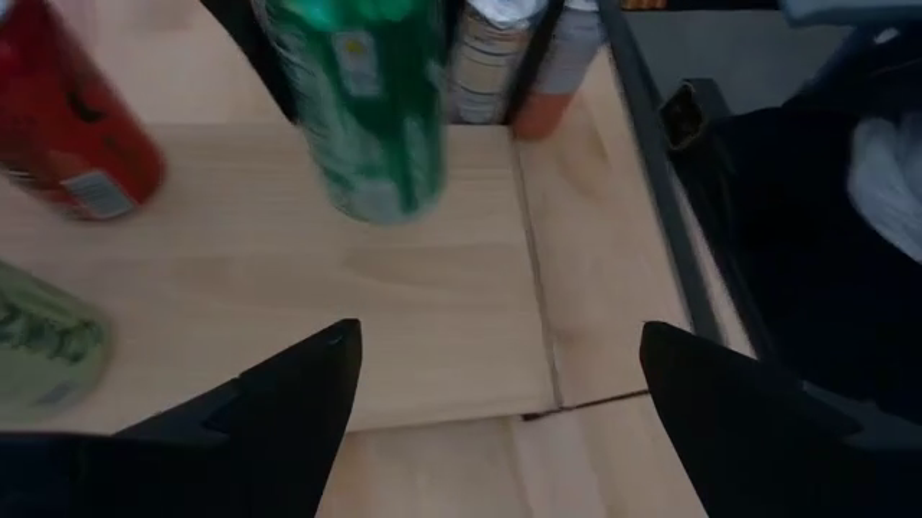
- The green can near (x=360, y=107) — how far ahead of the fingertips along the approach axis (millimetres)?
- about 100 mm
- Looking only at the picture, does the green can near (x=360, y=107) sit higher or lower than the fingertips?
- higher
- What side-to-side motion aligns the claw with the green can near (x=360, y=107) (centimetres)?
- 5.2 cm to the left
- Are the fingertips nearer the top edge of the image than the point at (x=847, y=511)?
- yes
